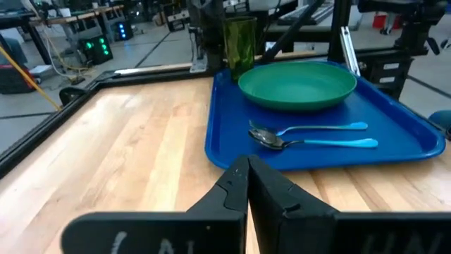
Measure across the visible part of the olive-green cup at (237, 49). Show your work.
Physical span ≈ 7.5 cm
Edge pixels: (225, 49), (254, 49)
Span in pixels = 254 - 225 = 29 px
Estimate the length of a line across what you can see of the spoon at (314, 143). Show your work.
Physical span ≈ 18.4 cm
Edge pixels: (252, 138), (372, 148)
Span in pixels = sqrt((372 - 252)^2 + (148 - 138)^2) = 120 px
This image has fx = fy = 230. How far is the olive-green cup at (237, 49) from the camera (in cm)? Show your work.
Depth = focal length * physical span / span in pixels = 230 * 7.5 / 29 = 59.5 cm
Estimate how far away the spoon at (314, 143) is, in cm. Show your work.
Depth = focal length * physical span / span in pixels = 230 * 18.4 / 120 = 35.3 cm
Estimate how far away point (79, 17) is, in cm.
387.3
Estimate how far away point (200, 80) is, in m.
0.686
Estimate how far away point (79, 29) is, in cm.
424.3
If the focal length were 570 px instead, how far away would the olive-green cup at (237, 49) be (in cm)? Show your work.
Depth = focal length * physical span / span in pixels = 570 * 7.5 / 29 = 147.4 cm
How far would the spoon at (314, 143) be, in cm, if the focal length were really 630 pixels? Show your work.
Depth = focal length * physical span / span in pixels = 630 * 18.4 / 120 = 96.6 cm
